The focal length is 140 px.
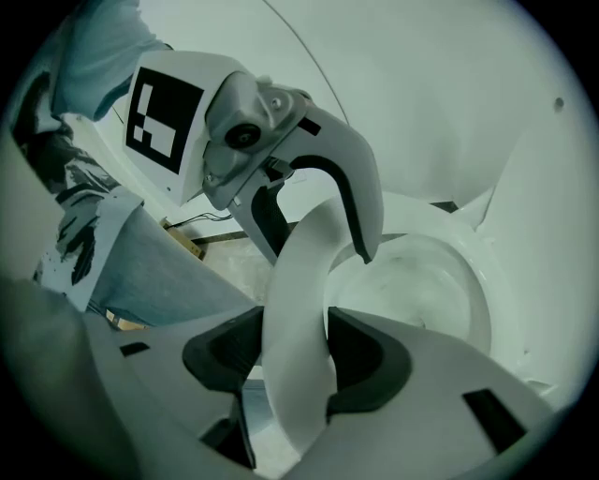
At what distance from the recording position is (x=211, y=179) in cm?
8.7

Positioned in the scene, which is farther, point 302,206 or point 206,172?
point 302,206

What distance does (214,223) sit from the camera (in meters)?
1.289

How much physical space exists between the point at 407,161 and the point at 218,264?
161.0 cm

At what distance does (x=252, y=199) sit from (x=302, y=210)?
92.5 centimetres

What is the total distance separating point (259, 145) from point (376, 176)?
6.9 centimetres

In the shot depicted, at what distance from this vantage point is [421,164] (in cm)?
55.1

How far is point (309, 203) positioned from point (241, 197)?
2.923ft

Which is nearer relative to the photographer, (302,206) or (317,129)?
(317,129)

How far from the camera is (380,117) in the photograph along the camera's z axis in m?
0.459

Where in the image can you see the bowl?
(422,280)

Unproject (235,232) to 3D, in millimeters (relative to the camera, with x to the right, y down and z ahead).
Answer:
(-616, -60, 1307)

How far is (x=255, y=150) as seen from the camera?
0.238 ft

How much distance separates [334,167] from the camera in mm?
74

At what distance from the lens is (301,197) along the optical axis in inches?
36.52

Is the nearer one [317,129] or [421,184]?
[317,129]

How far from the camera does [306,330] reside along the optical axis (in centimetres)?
8.2

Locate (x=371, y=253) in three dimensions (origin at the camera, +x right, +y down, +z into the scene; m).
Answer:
(0.053, 0.011, 0.097)
